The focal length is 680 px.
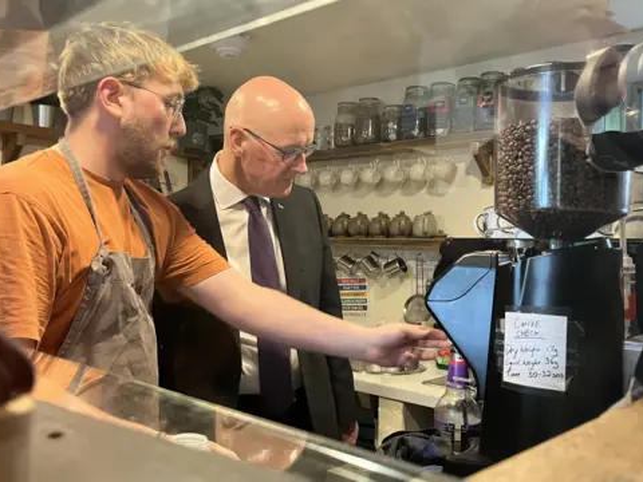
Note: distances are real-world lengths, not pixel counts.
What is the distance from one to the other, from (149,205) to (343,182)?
1152 mm

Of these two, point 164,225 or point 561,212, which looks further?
point 164,225

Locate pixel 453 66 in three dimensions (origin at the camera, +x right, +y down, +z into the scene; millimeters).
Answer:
(185, -246, 967)

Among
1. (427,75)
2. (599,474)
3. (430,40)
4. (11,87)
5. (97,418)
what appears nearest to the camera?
(97,418)

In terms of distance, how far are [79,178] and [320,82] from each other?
1.43ft

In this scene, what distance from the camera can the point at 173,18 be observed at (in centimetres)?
64

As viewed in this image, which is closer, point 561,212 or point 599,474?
point 599,474

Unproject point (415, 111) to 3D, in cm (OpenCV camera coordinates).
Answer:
(18, -25, 131)

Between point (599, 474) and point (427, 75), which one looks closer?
point (599, 474)

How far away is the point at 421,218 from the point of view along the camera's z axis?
2.30m

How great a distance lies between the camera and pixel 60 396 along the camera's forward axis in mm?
300

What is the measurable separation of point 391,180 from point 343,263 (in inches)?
14.1

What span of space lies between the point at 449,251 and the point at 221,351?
400 mm

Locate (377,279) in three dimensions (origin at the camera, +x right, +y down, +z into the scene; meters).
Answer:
(0.18, 0.12, 2.22)

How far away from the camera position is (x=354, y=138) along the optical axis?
1.76 metres

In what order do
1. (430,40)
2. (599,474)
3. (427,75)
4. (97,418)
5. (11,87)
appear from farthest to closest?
(427,75), (430,40), (11,87), (599,474), (97,418)

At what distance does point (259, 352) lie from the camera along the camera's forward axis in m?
1.11

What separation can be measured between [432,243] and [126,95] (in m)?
1.56

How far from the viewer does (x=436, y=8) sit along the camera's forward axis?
756 mm

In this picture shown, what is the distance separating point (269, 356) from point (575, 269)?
2.09 ft

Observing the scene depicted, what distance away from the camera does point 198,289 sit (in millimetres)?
1011

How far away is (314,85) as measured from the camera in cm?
109

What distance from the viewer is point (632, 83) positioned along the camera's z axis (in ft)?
1.75
